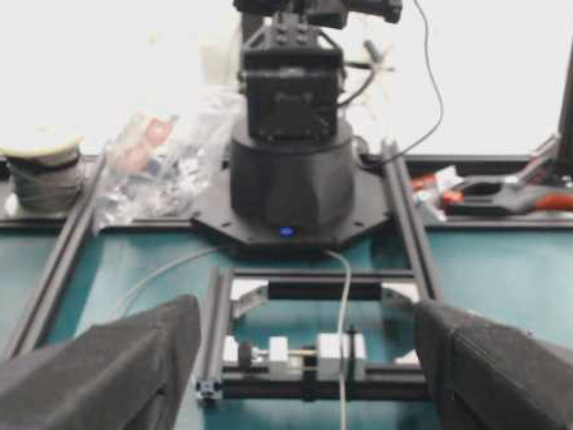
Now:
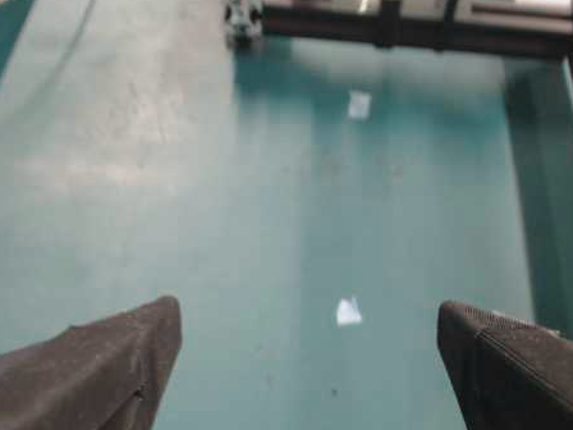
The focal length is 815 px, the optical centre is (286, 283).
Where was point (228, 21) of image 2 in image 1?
[198, 391]
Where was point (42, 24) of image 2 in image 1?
hidden
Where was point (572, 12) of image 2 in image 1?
hidden
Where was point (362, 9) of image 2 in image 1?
[291, 377]
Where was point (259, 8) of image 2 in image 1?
[219, 381]
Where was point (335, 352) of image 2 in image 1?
out of view
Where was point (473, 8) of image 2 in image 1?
[367, 371]
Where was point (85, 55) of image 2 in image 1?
hidden
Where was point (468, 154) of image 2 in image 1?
out of view
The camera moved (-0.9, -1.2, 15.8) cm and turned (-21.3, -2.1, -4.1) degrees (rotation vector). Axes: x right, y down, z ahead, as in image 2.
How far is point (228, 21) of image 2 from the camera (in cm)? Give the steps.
Match in image 1: (198, 391)
Lens distortion: small
With the camera's turn undone = (198, 391) rotated by (21.3, 2.1, 4.1) degrees = (230, 78)
Disparity in y = 78 - 21 = 57 px
Pixels from centre = 78 - 283 = -205 px
Depth = (focal length * move down - pixels from centre * move ahead) / disparity = (815 * (-1.2) - (-205) * 15.8) / 57 = (-978 - (-3239)) / 57 = 2261 / 57 = 39.7 cm
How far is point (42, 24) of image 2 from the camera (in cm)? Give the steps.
Match in image 1: hidden, so can't triangulate
Depth by eye ≈ 42.4 cm
